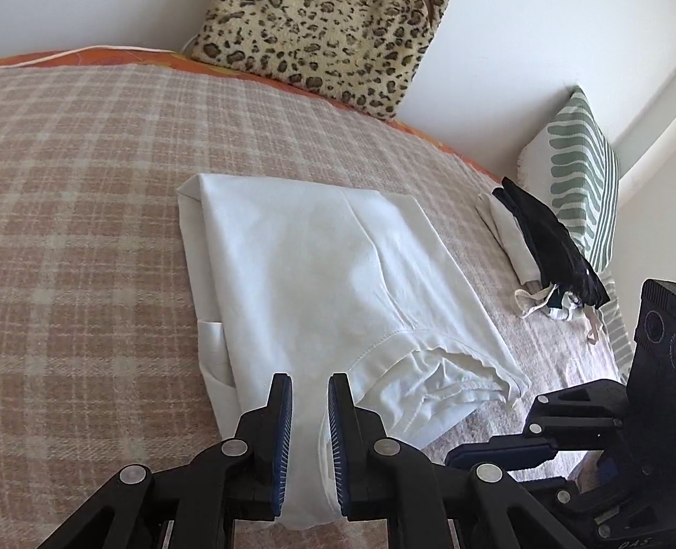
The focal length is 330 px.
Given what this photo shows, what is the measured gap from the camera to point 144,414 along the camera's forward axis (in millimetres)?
114

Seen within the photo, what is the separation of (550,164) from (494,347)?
30.17 inches

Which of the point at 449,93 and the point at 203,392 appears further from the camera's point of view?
the point at 449,93

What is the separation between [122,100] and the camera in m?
0.230

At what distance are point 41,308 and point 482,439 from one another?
0.274 metres

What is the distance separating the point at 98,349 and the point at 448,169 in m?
0.523

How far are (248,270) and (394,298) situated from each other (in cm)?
8.7

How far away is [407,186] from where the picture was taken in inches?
14.64

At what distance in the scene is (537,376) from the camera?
0.290 m

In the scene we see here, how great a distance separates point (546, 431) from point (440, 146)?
1.976ft

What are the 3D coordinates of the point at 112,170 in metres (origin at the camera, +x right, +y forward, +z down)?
(-0.151, 0.181, -0.074)

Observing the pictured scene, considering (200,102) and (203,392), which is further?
(200,102)

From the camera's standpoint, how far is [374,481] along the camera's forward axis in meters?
0.067

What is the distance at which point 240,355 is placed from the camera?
13.3 centimetres

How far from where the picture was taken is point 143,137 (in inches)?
8.41

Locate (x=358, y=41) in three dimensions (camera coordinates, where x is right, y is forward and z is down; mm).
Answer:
(39, 419, -356)

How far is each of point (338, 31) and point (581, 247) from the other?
737 millimetres

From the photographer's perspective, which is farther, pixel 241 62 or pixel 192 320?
pixel 241 62

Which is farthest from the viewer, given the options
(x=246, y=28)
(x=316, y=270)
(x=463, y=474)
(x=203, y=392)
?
(x=246, y=28)

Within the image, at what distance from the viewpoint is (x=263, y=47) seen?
37.3 centimetres

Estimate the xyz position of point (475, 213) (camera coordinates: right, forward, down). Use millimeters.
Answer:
(198, 445, -89)

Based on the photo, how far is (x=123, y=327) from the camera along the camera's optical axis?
131 mm

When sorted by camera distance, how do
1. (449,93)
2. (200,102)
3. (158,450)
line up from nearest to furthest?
(158,450)
(200,102)
(449,93)
